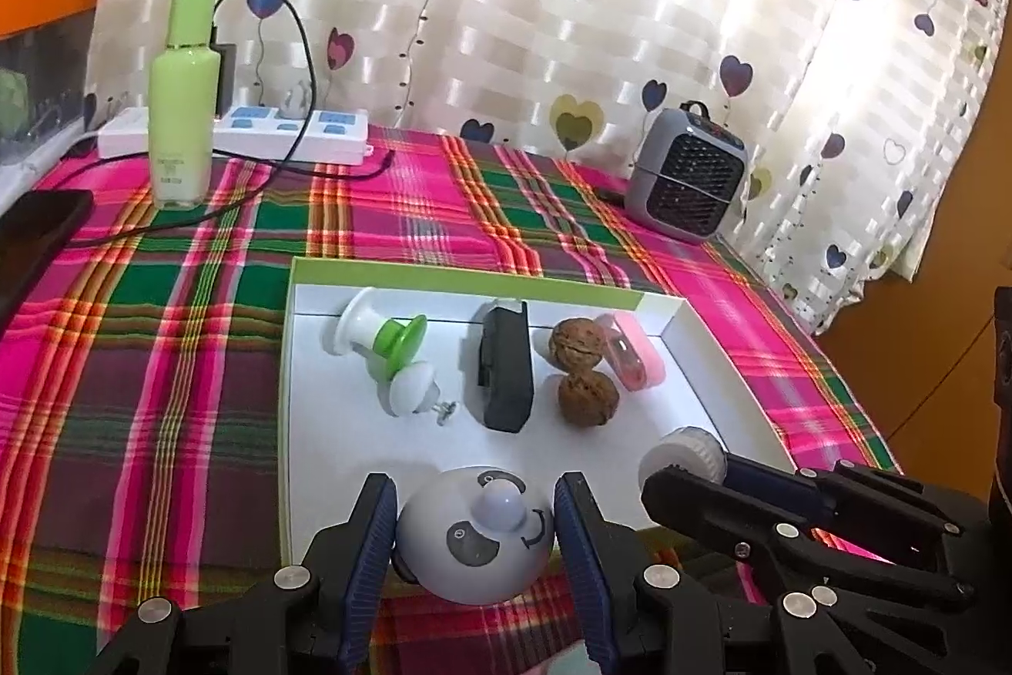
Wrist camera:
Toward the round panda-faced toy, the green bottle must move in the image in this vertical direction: down.
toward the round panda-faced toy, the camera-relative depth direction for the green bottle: closer
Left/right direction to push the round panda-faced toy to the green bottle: left.
